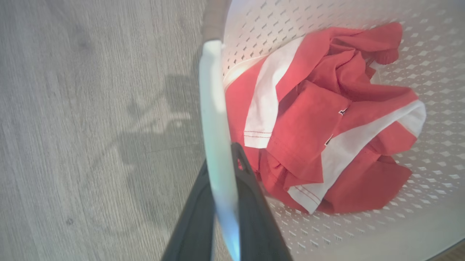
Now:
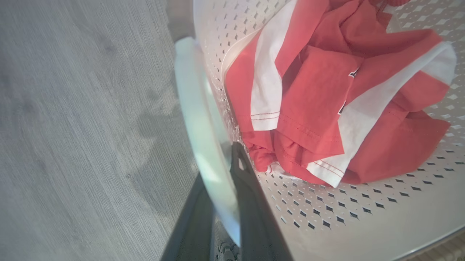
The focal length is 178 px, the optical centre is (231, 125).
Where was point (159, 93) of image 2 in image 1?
[138, 117]
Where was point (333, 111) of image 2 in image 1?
moved
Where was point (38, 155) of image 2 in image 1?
out of view
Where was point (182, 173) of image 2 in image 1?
[146, 231]
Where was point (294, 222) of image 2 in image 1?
out of view
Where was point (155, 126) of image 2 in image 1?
[123, 160]
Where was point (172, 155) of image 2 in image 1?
[138, 204]
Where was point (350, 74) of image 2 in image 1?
moved
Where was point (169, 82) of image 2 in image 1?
[155, 105]
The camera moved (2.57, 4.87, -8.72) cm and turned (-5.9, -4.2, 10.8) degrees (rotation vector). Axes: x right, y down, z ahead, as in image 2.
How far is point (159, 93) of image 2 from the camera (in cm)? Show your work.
Match in image 1: (138, 117)
Lens distortion: small
With the camera's turn undone = (138, 117) rotated by (5.9, 4.2, -10.8) degrees = (152, 115)
Shift in y = 115 − 93 = 22 px
Pixels from centre = 115 − 125 = -10 px
Depth = (focal length × move down − pixels from centre × move ahead) ÷ shift = (178 × 4.87 − (-10) × (-8.72)) ÷ 22 = (866.86 − 87.2) ÷ 22 = 779.66 ÷ 22 = 35.4 cm
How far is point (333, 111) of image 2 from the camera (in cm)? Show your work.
Match in image 1: it moved, so can't triangulate
Estimated depth ≈ 16.0 cm
